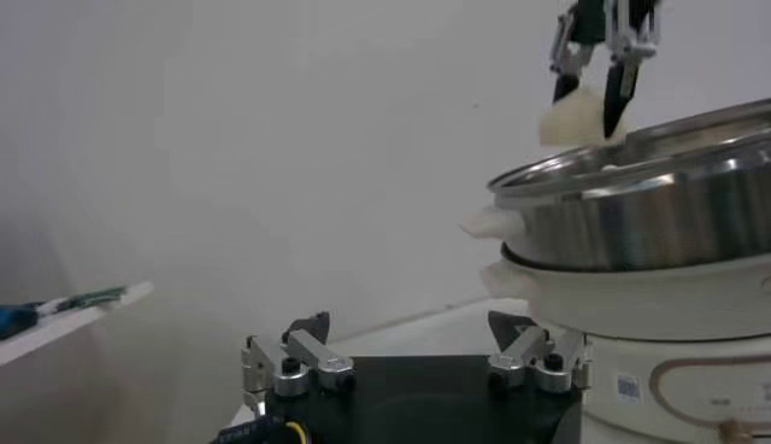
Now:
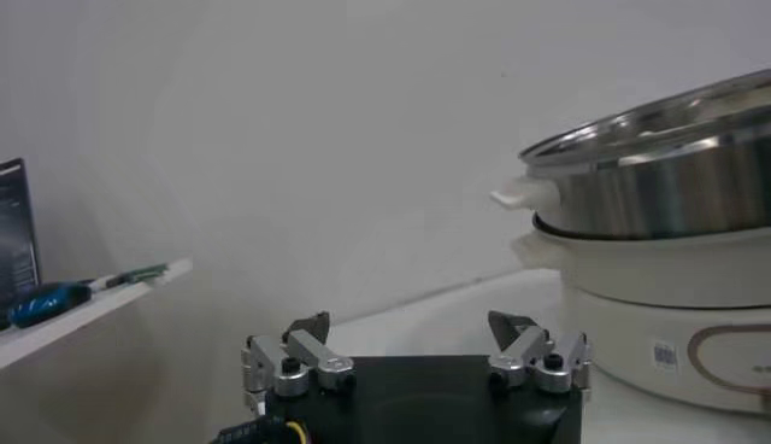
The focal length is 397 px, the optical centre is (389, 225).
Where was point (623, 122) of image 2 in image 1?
[587, 155]
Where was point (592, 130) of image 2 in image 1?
[558, 162]
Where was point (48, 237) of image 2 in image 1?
out of view
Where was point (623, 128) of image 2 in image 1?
[587, 161]
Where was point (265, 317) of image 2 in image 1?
[229, 344]
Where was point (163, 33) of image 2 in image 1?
[134, 49]
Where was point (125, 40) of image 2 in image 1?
[93, 54]
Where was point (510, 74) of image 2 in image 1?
[481, 105]
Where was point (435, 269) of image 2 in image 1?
[406, 296]
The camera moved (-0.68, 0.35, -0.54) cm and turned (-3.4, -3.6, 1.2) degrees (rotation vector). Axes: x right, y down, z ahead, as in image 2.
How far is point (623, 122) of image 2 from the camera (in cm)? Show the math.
Match in image 1: (587, 155)
Lens distortion: small
Without the rotation = (587, 155) rotated by (3.4, 3.6, -1.2) degrees = (620, 123)
Shift in x = 620 - 623 = -3 px, too small to triangulate
Estimated depth ≈ 47.1 cm
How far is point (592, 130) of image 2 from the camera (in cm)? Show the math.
Match in image 1: (558, 162)
Lens distortion: small
Without the rotation = (558, 162) rotated by (3.4, 3.6, -1.2) degrees = (589, 131)
Shift in x = 589 - 592 = -3 px, too small to triangulate
Estimated depth ≈ 47.1 cm
